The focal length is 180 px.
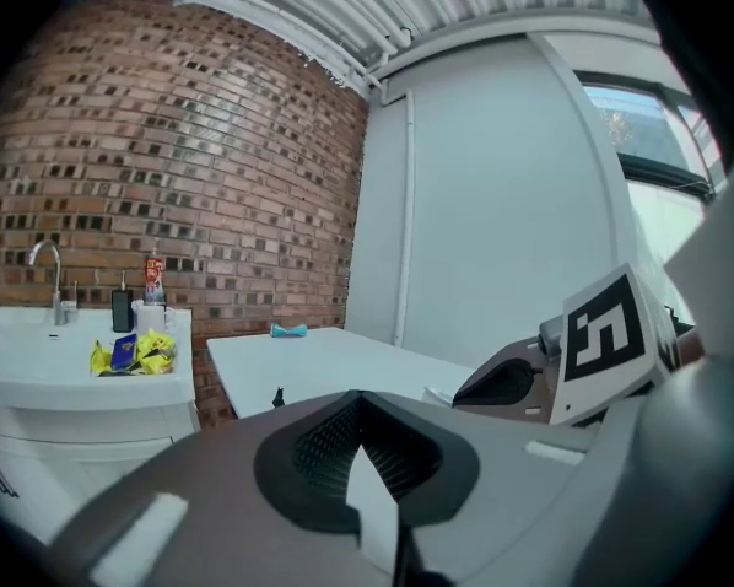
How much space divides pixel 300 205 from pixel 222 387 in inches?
33.97

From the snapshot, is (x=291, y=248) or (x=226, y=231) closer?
(x=226, y=231)

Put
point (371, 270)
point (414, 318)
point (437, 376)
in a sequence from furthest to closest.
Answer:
point (371, 270) > point (414, 318) > point (437, 376)

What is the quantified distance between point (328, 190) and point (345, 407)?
1.139 m

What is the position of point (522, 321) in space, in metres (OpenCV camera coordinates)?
(0.614, 0.105, 0.609)

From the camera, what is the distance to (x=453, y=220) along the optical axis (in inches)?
31.22

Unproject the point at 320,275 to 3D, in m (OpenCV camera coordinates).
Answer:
(-0.259, -0.102, 1.021)

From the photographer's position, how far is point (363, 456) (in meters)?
0.200

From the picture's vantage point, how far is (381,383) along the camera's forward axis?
0.422 m

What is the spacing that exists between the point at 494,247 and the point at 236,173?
1130mm

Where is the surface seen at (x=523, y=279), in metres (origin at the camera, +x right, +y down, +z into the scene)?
(0.619, -0.060, 0.612)

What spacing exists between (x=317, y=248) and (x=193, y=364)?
81.1 centimetres

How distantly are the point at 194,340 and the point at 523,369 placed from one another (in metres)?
0.939

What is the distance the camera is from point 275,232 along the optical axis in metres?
0.788

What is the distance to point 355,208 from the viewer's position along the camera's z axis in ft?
3.826

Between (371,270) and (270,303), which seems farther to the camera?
(371,270)

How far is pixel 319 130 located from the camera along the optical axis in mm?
873

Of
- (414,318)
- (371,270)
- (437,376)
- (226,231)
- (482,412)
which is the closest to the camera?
(482,412)

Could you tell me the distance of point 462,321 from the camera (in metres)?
0.761

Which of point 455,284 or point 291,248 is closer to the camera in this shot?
point 455,284

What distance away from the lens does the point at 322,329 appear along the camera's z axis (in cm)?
87.2

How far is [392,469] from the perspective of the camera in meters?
0.065

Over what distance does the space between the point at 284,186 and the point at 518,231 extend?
1.063 metres
